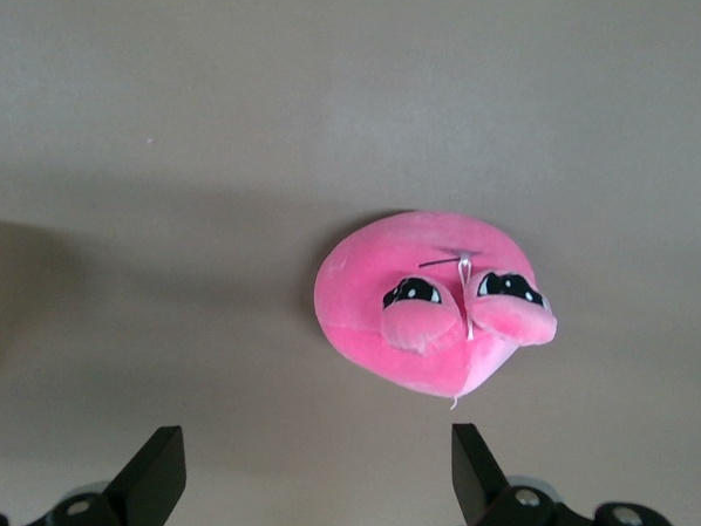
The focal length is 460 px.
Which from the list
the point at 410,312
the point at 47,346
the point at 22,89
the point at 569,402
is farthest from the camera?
the point at 569,402

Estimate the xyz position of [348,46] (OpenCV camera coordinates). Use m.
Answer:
(-0.002, -0.194, 0.406)

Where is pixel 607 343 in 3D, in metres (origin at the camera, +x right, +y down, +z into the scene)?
(0.275, 0.086, 0.481)

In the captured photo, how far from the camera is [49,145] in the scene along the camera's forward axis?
1.360 ft

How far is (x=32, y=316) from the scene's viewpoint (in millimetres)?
449

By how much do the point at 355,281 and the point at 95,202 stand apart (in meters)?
0.269

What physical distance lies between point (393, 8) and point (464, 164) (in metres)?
0.153

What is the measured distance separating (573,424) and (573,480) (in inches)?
2.90

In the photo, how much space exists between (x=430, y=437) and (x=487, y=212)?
25.2 cm

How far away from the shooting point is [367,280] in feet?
1.116

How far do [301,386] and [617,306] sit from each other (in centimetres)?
34.1

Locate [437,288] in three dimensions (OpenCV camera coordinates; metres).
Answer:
(0.056, 0.017, 0.293)

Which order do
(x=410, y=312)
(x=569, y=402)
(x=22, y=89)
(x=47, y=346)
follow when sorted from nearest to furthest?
1. (x=410, y=312)
2. (x=22, y=89)
3. (x=47, y=346)
4. (x=569, y=402)

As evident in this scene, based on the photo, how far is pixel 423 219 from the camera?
37.2 cm

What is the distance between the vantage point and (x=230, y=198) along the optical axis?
1.416ft

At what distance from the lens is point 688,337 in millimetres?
484

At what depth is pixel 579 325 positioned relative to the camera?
18.70 inches

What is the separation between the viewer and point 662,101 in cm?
42.8

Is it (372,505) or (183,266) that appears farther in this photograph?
(372,505)

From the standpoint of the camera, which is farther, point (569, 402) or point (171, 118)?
point (569, 402)

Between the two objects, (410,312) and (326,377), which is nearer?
(410,312)

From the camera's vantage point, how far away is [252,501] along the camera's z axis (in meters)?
0.506

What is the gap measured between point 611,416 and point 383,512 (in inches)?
10.95
